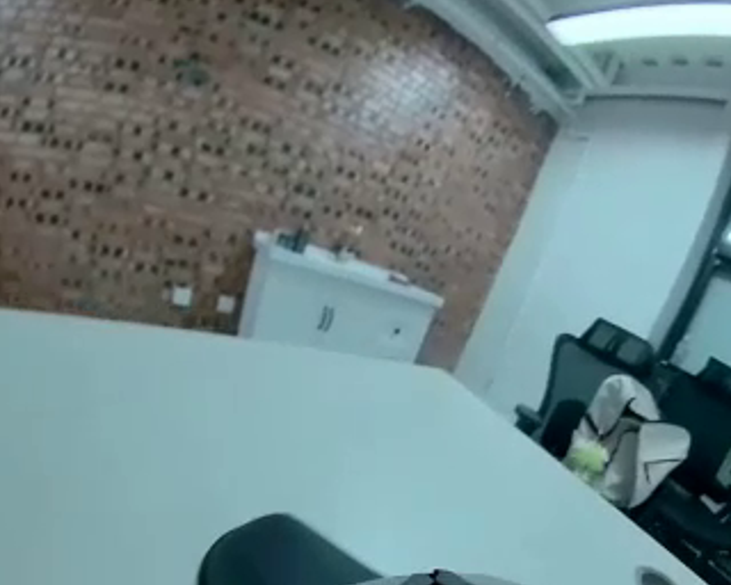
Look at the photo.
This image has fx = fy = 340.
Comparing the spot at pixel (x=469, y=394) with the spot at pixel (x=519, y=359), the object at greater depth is the spot at pixel (x=519, y=359).
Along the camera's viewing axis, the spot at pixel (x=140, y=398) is 28.3 centimetres out.
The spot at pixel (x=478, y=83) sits 224.4 centimetres from the camera.
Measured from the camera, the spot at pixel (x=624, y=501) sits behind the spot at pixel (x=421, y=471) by 46.8 centimetres.
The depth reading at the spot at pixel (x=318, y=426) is 32.5 centimetres.
